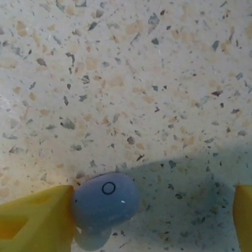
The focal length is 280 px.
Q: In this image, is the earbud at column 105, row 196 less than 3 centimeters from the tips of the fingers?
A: yes
